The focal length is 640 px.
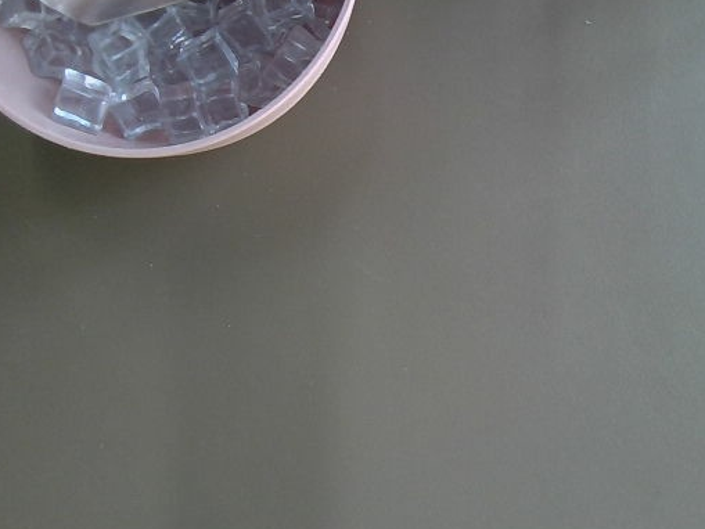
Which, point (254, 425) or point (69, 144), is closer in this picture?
point (69, 144)

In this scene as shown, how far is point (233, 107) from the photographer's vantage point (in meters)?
0.309

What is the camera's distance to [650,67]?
1.145ft

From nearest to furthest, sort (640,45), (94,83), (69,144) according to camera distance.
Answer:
(69,144), (94,83), (640,45)

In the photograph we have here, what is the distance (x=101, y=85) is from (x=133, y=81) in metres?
0.015

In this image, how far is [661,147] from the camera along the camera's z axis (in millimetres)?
349

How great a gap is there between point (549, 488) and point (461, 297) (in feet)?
0.383

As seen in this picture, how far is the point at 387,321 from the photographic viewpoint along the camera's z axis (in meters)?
0.364

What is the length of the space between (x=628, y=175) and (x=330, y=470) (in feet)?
0.775

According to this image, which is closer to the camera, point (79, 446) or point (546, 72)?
point (546, 72)

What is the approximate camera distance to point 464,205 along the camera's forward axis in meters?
0.359

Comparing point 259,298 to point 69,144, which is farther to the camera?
point 259,298

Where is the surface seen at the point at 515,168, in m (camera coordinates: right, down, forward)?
(0.092, -0.054, 0.357)

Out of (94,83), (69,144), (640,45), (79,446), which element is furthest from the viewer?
(79,446)

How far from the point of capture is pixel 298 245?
1.210ft

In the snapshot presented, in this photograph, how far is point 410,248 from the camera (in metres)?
0.362

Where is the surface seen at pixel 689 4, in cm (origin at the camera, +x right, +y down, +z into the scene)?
(18.9, -14.6, 34.7)

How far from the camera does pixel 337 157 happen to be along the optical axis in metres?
0.367

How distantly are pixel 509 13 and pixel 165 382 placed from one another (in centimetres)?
28.9

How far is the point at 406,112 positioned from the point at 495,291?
0.113 m

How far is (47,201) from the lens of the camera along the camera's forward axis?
1.256 feet

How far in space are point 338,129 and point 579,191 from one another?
0.463 feet

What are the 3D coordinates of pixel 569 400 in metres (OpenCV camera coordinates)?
(0.121, 0.076, 0.354)
